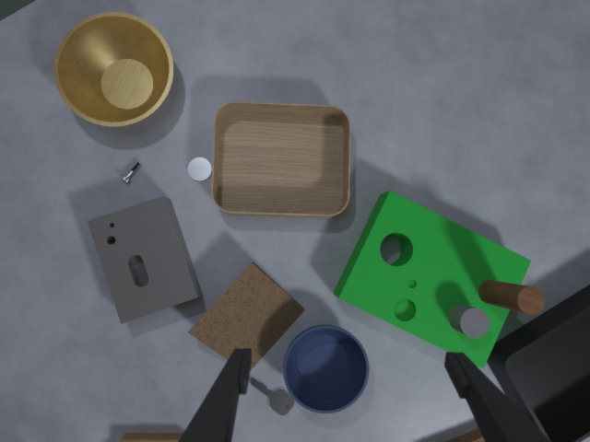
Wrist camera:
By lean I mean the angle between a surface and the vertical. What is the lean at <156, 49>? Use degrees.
31

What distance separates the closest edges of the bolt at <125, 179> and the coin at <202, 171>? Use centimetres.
4.8

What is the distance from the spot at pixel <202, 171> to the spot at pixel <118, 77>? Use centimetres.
13.5

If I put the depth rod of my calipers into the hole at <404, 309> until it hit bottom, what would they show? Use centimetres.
0.9

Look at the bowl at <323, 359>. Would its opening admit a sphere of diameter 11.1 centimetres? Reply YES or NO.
NO

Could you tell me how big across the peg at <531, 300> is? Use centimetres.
2.4

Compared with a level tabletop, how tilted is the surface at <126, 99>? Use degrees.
0

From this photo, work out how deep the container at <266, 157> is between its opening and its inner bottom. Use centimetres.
3.4

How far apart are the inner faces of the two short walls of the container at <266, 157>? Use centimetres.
13.5

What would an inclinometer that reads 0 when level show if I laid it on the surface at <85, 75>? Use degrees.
52

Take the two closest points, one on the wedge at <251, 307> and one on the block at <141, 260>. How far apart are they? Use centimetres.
1.6

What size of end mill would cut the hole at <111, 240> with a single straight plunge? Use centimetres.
0.9

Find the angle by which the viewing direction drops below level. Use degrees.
85

